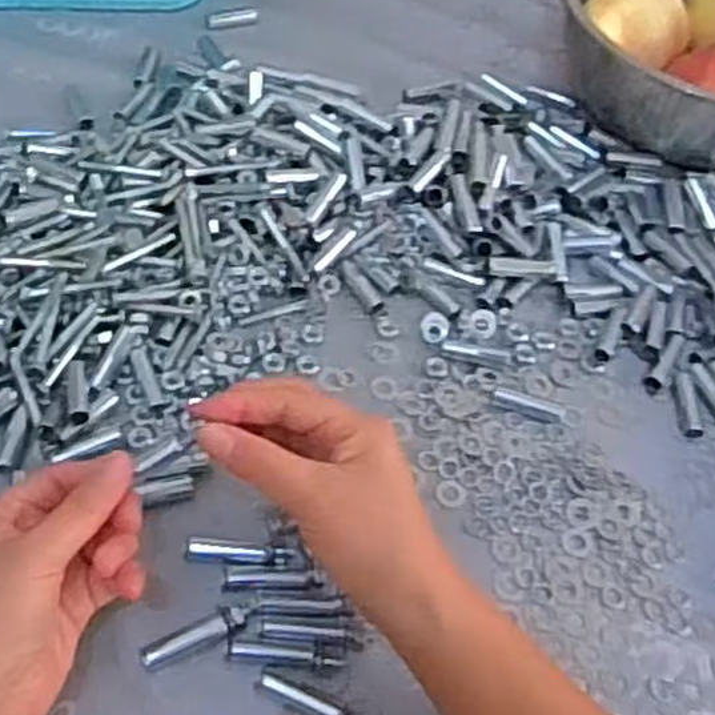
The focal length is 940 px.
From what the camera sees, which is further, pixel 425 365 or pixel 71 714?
pixel 425 365

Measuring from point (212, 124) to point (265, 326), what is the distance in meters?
0.155

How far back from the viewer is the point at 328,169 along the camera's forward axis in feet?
1.944

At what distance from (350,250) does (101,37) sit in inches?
11.10

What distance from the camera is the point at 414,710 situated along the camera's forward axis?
431mm

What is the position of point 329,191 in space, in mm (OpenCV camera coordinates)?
(-18, -104, 588)

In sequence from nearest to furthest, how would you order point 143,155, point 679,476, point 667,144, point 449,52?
point 679,476 < point 143,155 < point 667,144 < point 449,52

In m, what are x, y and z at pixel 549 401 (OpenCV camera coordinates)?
(0.109, 0.025, 0.550)

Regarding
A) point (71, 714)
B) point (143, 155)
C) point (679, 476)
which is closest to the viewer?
point (71, 714)

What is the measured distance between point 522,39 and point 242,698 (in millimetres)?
564

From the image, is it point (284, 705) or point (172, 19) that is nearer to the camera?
point (284, 705)

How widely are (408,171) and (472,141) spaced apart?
0.154 feet

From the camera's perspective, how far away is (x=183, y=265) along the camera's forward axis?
55.3cm

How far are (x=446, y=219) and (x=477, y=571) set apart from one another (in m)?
0.225

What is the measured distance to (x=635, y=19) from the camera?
2.225ft

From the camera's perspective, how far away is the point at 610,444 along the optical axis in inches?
21.31

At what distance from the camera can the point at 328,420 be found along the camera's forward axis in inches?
16.04

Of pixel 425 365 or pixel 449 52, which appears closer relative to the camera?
pixel 425 365

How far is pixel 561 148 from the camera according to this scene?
2.128 ft

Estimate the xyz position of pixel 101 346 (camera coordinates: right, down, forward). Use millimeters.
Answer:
(-142, -6, 511)

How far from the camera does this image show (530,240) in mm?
611

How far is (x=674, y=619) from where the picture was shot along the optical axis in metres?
0.485

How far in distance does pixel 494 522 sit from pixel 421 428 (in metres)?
0.066
